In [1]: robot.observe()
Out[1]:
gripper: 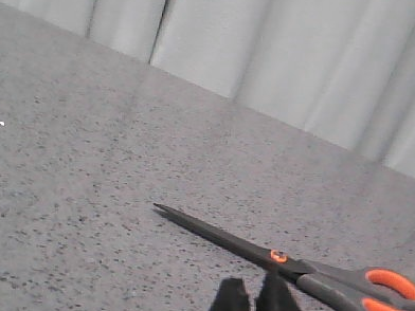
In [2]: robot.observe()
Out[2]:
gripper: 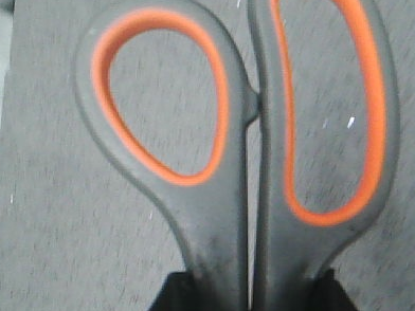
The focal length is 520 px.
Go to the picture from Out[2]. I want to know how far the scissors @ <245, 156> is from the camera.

Roughly 11.6cm.

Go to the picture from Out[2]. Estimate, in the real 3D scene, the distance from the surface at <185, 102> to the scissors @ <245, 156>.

Roughly 32.0cm.

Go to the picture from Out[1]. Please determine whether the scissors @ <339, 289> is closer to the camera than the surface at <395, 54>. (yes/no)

Yes.

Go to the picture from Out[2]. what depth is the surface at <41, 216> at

Roughly 49.7cm.

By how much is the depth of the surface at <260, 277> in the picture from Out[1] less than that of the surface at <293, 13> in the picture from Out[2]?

9.3cm.

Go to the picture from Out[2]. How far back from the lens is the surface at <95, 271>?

Roughly 44.8cm.

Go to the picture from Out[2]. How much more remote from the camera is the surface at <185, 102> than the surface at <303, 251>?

Roughly 32.3cm.

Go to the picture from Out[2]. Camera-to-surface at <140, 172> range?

Roughly 11.2cm.

